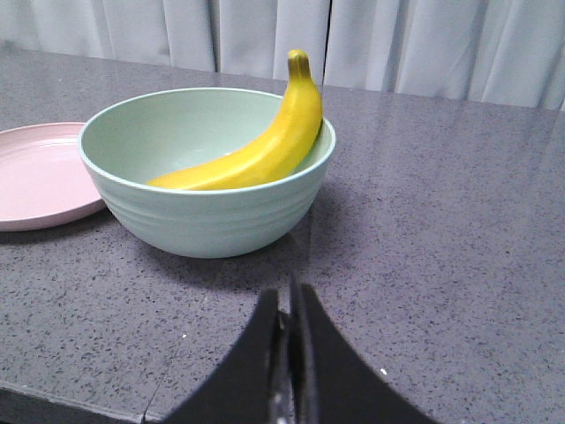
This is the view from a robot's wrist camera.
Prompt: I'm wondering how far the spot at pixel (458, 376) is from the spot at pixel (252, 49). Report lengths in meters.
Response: 0.636

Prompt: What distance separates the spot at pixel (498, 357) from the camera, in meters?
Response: 0.291

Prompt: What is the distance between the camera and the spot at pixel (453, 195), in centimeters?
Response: 46.6

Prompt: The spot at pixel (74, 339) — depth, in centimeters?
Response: 28.9

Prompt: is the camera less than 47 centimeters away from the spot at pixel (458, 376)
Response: Yes

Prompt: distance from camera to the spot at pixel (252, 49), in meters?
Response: 0.764

